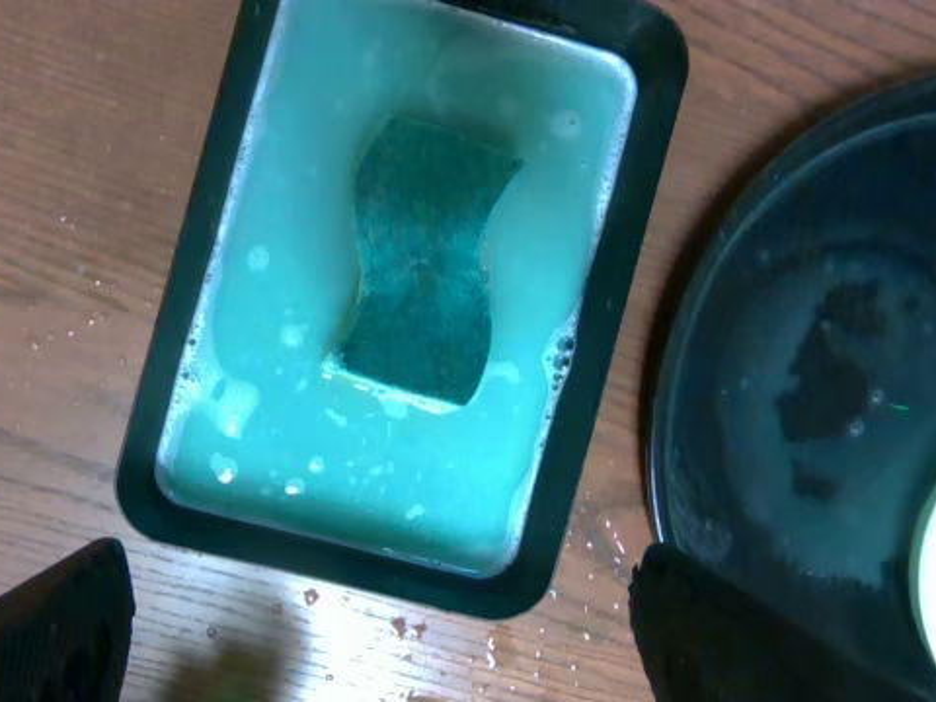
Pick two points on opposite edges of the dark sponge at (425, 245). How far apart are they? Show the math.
Physical span: about 12.0 cm
Edges: (402, 388), (444, 130)
Span in pixels = sqrt((444 - 402)^2 + (388 - 130)^2) = 261 px
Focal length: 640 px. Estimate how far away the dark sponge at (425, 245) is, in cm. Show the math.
Distance from the camera = focal length * physical span / span in pixels = 640 * 12.0 / 261 = 29.4 cm
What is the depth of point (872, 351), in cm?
30.9
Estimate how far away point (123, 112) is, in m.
0.287
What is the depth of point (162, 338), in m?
0.283
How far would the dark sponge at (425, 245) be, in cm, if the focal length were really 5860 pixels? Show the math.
Distance from the camera = focal length * physical span / span in pixels = 5860 * 12.0 / 261 = 269.4 cm
